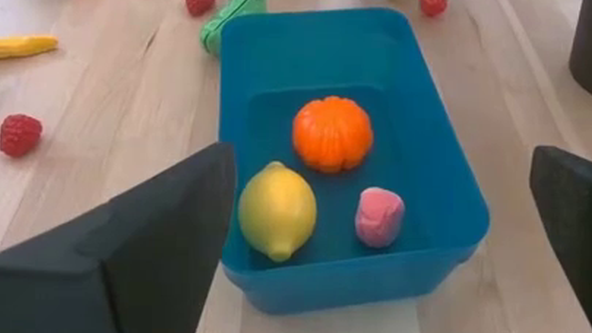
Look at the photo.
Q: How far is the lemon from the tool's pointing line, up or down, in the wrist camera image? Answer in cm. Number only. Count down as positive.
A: 8.6
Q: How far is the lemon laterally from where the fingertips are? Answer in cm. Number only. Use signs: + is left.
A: 4.2
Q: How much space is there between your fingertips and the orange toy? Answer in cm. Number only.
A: 18.9
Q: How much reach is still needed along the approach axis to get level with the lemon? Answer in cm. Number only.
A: 11.9
